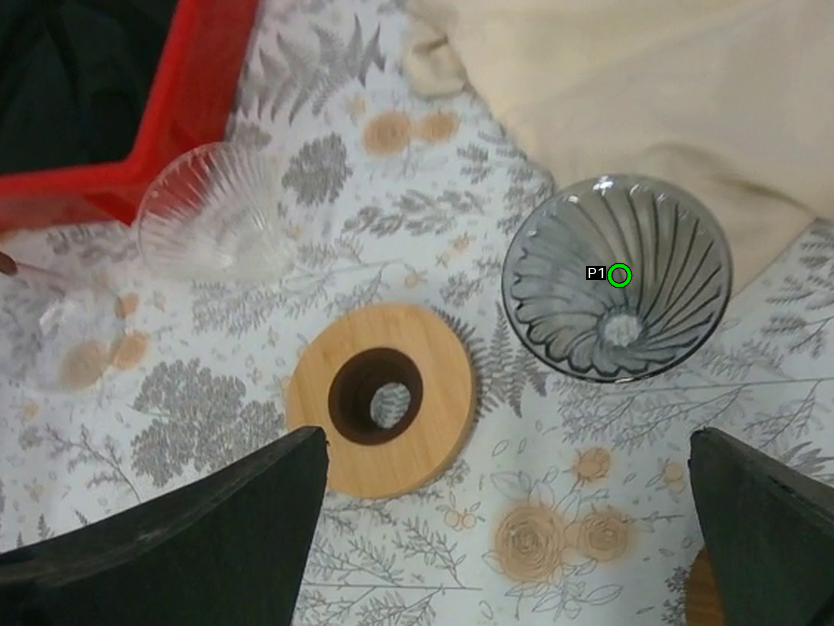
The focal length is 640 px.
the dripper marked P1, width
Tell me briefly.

10.9 cm or so.

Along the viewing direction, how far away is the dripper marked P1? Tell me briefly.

Roughly 36.2 cm.

